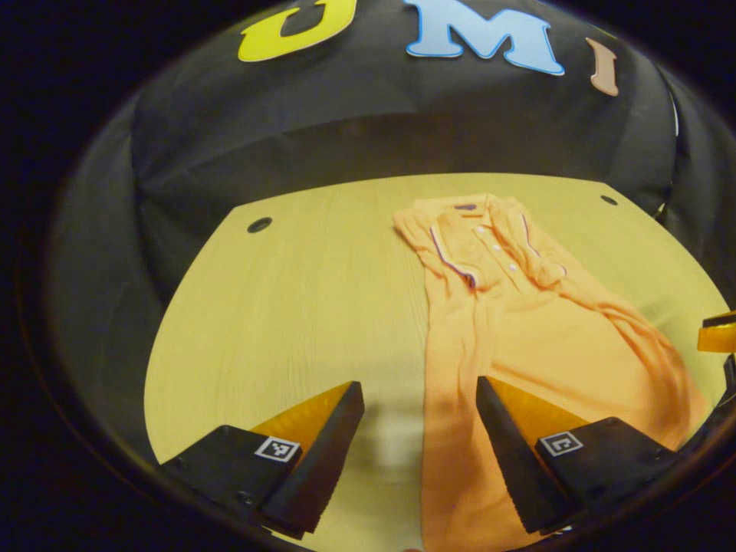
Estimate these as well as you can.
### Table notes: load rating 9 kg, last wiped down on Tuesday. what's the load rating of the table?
The table is rated for a 9 kg load.

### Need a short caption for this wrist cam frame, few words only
Gripper over an orange shirt on a table

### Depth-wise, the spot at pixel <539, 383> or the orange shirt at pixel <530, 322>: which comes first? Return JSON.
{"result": "spot at pixel <539, 383>"}

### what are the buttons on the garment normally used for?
They're used to fasten the front opening at the neck.

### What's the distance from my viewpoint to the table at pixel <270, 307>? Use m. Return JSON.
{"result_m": 0.304}

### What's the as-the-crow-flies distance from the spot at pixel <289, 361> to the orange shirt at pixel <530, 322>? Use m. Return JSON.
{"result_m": 0.265}

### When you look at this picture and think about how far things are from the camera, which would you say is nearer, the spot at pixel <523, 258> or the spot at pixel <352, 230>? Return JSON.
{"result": "spot at pixel <523, 258>"}

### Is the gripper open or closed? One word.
Open

